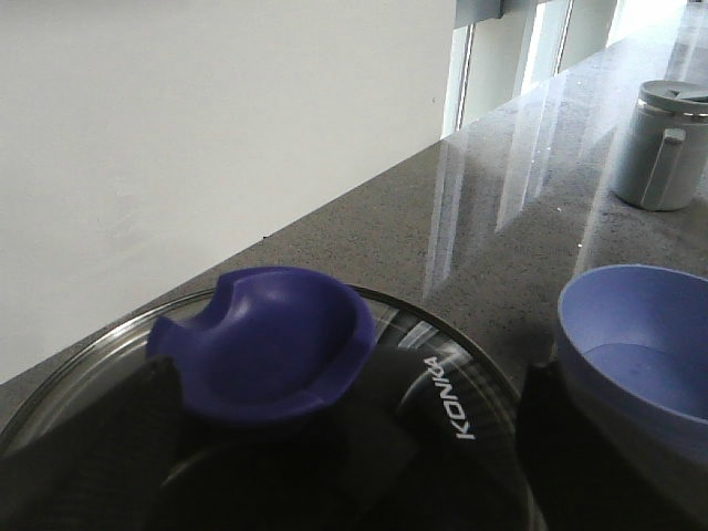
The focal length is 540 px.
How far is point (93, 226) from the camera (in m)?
0.40
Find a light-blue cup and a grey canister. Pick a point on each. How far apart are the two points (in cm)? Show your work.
Light-blue cup: pixel (633, 321), depth ≈ 41.3 cm
Grey canister: pixel (662, 159), depth ≈ 58.3 cm
Gap in the image plane ≈ 18.7 cm
Depth gap = 58.3 − 41.3 = 17.0 cm
Total distance = √(gap in the image plane² + depth gap²) = √(18.7² + 17.0²) = 25.3 cm
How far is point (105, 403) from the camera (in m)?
0.09
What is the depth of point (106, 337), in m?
0.23
